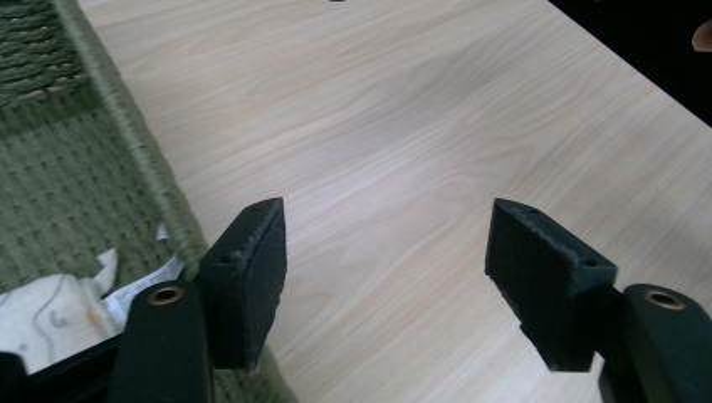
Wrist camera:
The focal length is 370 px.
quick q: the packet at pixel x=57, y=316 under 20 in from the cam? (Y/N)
Y
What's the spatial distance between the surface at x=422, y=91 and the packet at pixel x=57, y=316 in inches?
12.7
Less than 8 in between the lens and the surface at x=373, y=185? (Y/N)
N
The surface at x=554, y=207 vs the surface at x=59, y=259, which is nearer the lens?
surface at x=59, y=259
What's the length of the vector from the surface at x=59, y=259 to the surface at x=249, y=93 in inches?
7.3
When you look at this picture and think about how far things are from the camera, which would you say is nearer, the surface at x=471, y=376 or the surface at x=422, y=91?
surface at x=471, y=376
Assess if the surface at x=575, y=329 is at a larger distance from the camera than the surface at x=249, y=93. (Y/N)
N
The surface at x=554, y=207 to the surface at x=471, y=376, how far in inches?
6.5
